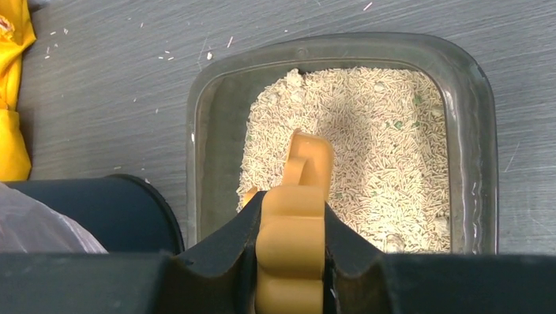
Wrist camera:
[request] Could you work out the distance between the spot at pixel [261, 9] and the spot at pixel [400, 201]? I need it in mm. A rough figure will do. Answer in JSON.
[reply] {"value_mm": 264}
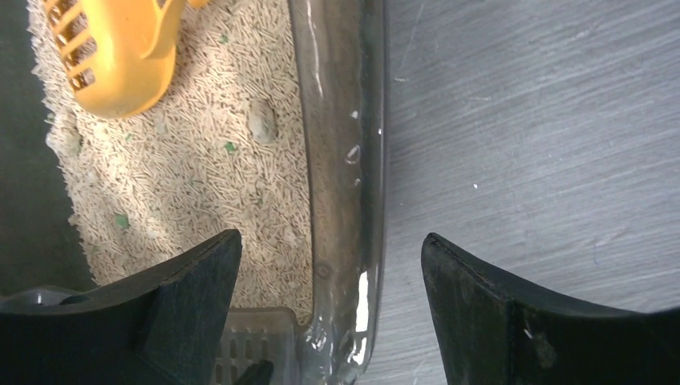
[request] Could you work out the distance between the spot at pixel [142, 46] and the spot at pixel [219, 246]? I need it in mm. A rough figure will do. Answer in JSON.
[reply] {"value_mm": 112}
